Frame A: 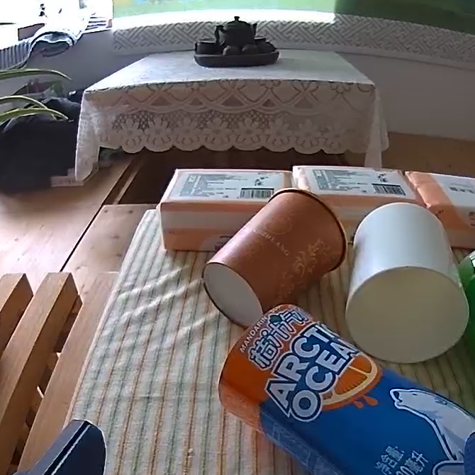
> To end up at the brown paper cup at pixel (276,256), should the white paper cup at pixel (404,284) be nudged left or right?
left
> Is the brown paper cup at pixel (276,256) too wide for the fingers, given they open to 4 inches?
no
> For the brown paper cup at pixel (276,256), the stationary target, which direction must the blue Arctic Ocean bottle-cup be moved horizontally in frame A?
left
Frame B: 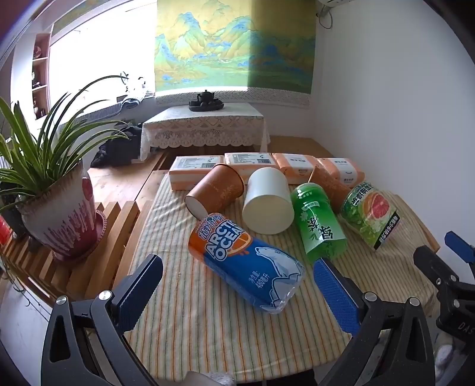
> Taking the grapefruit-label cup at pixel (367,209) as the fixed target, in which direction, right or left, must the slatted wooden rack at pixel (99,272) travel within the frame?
right
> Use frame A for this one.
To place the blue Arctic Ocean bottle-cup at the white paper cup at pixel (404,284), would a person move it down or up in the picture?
up
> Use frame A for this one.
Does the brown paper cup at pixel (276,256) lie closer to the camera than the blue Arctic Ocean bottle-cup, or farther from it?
farther
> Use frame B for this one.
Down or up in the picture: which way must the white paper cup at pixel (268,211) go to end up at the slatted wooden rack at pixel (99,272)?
down
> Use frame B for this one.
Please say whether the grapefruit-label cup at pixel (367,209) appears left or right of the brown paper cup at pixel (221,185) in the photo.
right
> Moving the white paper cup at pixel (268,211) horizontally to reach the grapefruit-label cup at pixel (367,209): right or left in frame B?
right
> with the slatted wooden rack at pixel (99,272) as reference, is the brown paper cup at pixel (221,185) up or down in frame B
up
